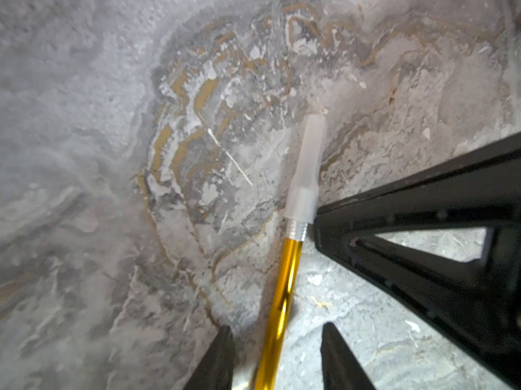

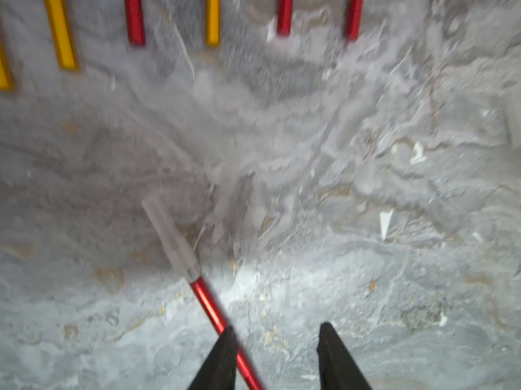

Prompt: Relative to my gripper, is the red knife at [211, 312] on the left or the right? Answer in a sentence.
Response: Aligning the TCP with the red knife at [211, 312] requires a shift to the left.

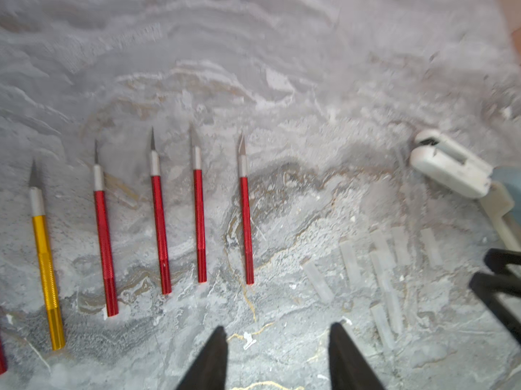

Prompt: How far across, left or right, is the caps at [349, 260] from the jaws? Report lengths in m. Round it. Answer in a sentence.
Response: The lateral shift required before the jaws line up with the caps at [349, 260] is 0.08 m right.

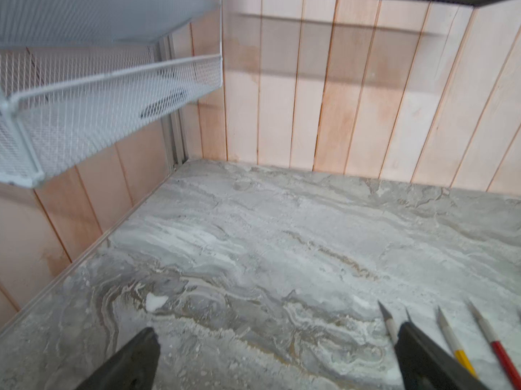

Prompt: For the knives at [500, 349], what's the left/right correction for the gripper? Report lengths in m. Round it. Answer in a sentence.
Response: The lateral shift required before the jaws line up with the knives at [500, 349] is 0.19 m right.

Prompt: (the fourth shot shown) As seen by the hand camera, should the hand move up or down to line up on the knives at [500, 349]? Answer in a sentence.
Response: In my own camera frame, to point at the knives at [500, 349] I have to go down.

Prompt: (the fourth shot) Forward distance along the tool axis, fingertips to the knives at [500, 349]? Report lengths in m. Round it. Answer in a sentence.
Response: Looking down the gripper's axis, the fingertips are behind the knives at [500, 349] by 0.07 m.

